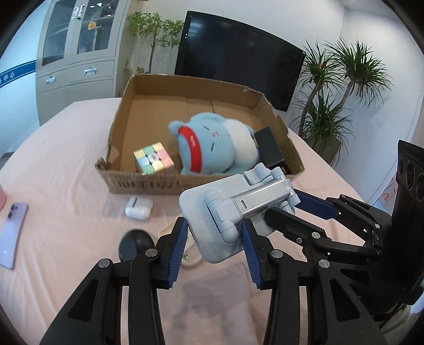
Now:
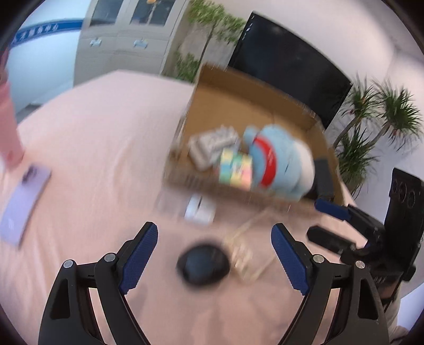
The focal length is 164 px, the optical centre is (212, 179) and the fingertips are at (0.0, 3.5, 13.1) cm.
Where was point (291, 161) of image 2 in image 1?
[217, 138]
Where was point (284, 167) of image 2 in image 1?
[209, 146]
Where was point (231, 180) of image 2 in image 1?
[154, 171]
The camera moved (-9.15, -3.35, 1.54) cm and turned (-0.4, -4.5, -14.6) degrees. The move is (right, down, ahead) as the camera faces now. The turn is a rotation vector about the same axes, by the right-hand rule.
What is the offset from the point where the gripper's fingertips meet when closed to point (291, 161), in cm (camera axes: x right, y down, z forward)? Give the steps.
In image 1: (217, 138)
Lens distortion: too large to triangulate
Depth: about 25.9 cm
Right of the camera: about 13.7 cm
Down from the camera: about -3.1 cm
Offset = (right, down, depth) - fingertips = (13.7, -3.1, 25.9) - (0.0, 3.5, 13.1) = (13.7, -6.6, 12.8) cm
Between the fingers? no
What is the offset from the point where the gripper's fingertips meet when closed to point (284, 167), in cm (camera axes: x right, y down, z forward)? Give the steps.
In image 1: (209, 146)
Lens distortion: too large to triangulate
Depth: about 25.5 cm
Right of the camera: about 12.0 cm
Down from the camera: about -2.0 cm
Offset = (right, down, depth) - fingertips = (12.0, -2.0, 25.5) - (0.0, 3.5, 13.1) = (12.0, -5.5, 12.4) cm
Between the fingers? no
